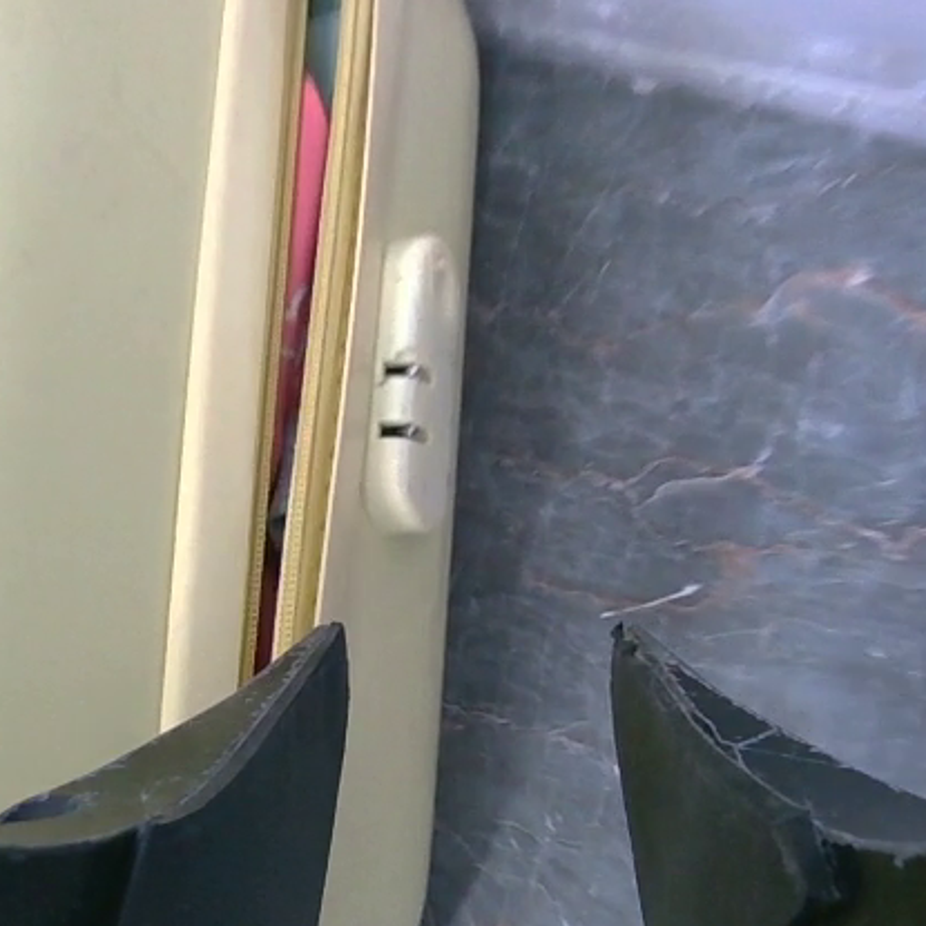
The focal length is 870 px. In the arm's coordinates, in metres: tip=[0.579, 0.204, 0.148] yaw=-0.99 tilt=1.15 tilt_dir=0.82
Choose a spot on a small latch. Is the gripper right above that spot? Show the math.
Small latch: pixel (409, 380)
Going straight down, the gripper lands at: (689, 670)
Gap right in the image ≈ -0.052 m
Gap up in the image ≈ 0.076 m
Image right, in the arm's axes = (cos(yaw), sin(yaw)) = (cos(-0.99), sin(-0.99)) = (0.549, -0.836)
Image up, in the arm's axes = (-sin(yaw), cos(yaw)) = (0.836, 0.549)
Move = gap right · image right + gap up · image up = -0.052 · (0.549, -0.836) + 0.076 · (0.836, 0.549) = (0.035, 0.085) m
Goal = tip + move = (0.579, 0.204) + (0.035, 0.085) = (0.614, 0.289) m
Length of the move = √(0.035² + 0.085²) = 0.092 m
Lined up (within 0.02 m)? 0.092 ≥ 0.02, so no
